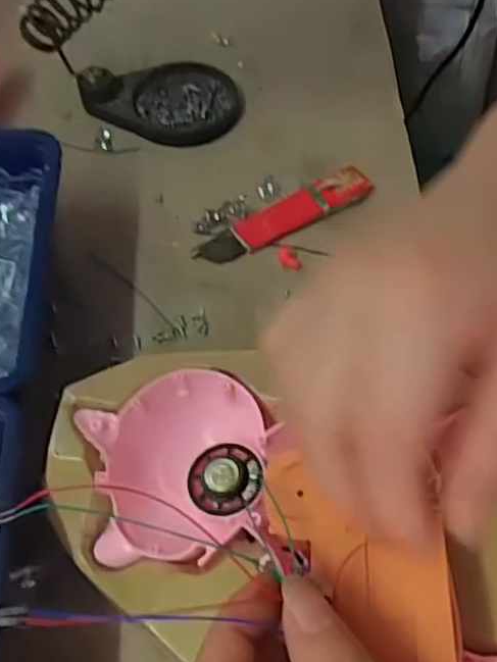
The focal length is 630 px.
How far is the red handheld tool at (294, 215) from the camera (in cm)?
35.2
